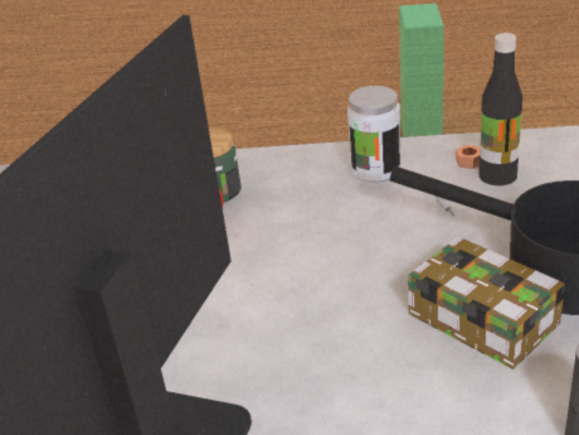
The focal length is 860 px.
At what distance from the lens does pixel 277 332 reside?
1085 mm

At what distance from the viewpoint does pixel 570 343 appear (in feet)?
3.330

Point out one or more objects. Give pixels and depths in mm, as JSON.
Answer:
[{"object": "nut", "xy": [467, 156], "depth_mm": 1353}, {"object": "pot", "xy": [567, 230], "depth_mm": 1175}]

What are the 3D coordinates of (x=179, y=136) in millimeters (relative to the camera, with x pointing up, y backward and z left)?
(83, -891, 113)

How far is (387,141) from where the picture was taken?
1311mm

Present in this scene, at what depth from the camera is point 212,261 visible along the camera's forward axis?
1.003m

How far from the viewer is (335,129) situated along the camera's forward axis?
295.3cm

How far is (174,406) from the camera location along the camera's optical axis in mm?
984

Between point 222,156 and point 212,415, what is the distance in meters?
0.459

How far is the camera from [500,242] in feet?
3.916

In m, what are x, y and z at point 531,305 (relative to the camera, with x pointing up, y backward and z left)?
(-0.103, -0.981, -0.282)

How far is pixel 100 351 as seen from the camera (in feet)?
2.553
